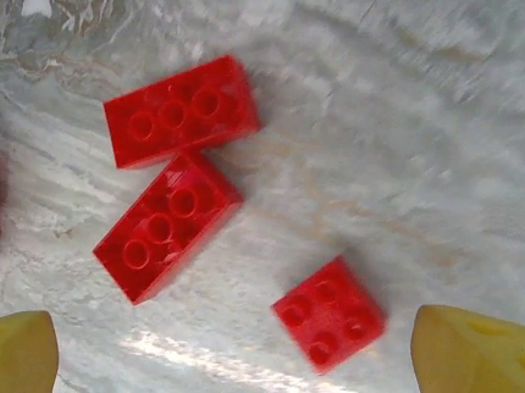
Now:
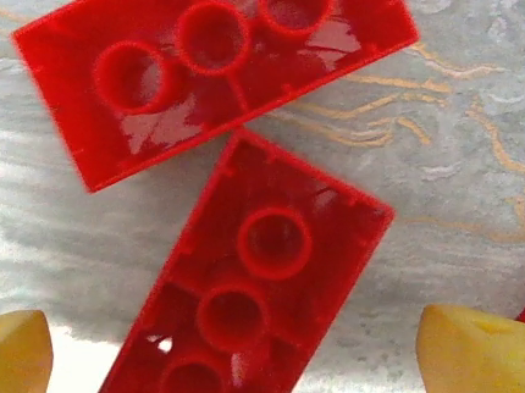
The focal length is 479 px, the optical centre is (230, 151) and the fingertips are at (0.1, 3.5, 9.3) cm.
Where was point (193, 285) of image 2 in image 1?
[147, 210]
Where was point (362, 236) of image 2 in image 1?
[217, 206]
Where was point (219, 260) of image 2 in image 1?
[159, 202]
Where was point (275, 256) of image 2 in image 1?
[182, 207]
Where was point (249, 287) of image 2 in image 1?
[168, 217]
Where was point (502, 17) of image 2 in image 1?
[320, 121]
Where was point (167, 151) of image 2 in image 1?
[150, 155]
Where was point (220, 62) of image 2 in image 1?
[176, 124]
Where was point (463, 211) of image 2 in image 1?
[287, 215]
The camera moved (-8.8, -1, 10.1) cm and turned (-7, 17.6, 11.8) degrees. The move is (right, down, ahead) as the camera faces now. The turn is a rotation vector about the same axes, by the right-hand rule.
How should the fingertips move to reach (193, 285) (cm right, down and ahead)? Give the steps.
In image 1: (147, 210)
Lens distortion: small
Without the rotation = (147, 210) rotated by (7, -17.6, -11.8) degrees = (-6, 188)
Parallax in x = -6 - 193 = -199 px
Pixels from centre = -6 - 230 = -236 px
Depth = (focal length · move right - pixels from centre · move ahead) / parallax = (479 · (-8.8) - (-236) · 10.1) / (-199) = (-4215.2 - (-2383.6)) / (-199) = -1831.6 / (-199) = 9.2 cm
Right of the camera = (x - centre x) · depth / focal length = (193 - 230) · 9.2 / 479 = -0.7 cm
Down from the camera = (y - centre y) · depth / focal length = (285 - 151) · 9.2 / 479 = 2.6 cm
From the fingertips = (right, down, depth) - fingertips = (-0.7, 2.6, 9.2) - (0.1, 3.5, 9.3) = (-0.8, -0.9, -0.1) cm
Would the fingertips close on that exact spot? yes
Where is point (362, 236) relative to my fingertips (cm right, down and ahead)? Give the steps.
In image 1: (217, 206)
Lens distortion: small
Without the rotation = (217, 206) rotated by (7, -17.6, -11.8) degrees = (71, 166)
Parallax in x = 71 - 362 = -291 px
Pixels from centre = 71 - 230 = -159 px
Depth = (focal length · move right - pixels from centre · move ahead) / parallax = (479 · (-8.8) - (-159) · 10.1) / (-291) = (-4215.2 - (-1605.9)) / (-291) = -2609.3 / (-291) = 9.0 cm
Right of the camera = (x - centre x) · depth / focal length = (362 - 230) · 9.0 / 479 = 2.5 cm
Down from the camera = (y - centre y) · depth / focal length = (236 - 151) · 9.0 / 479 = 1.6 cm
From the fingertips = (right, down, depth) - fingertips = (2.5, 1.6, 9.0) - (0.1, 3.5, 9.3) = (2.4, -1.9, -0.3) cm
Would the fingertips close on that exact spot? no
